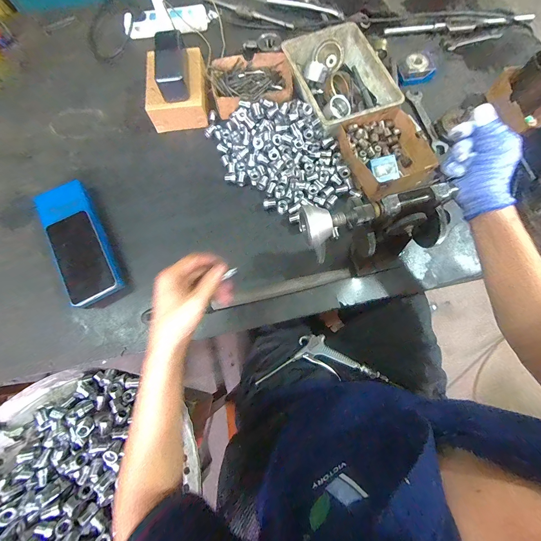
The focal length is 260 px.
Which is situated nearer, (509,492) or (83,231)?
(509,492)

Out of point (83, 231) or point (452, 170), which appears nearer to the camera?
point (452, 170)

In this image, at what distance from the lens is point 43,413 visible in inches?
17.41

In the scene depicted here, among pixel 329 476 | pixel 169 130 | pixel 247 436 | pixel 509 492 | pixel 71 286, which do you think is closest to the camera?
pixel 509 492

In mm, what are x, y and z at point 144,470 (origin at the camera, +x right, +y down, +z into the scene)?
(-131, 206, 271)

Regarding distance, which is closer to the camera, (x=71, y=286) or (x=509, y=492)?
(x=509, y=492)

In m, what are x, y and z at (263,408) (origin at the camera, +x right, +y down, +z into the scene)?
(-0.014, 0.281, 0.532)

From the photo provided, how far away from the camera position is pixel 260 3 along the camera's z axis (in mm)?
712

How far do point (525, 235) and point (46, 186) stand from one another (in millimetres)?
847

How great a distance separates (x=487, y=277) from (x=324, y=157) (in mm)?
354

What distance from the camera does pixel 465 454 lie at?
7.45 inches

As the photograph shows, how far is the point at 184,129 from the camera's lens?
59.0 centimetres

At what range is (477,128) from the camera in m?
0.335

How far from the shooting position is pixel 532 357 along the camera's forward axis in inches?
13.33

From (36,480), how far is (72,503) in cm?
7.8

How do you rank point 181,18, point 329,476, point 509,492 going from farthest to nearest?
point 181,18, point 329,476, point 509,492

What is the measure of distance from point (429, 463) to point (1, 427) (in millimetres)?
612

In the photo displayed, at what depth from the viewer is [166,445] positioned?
0.294 metres

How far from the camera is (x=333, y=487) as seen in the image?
202 mm

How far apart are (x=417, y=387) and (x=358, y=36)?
73.3 cm

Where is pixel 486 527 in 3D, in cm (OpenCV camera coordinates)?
(12.1, 14.4, 14.7)

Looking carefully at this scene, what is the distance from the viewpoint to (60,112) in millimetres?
624

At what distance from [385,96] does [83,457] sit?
0.839 metres
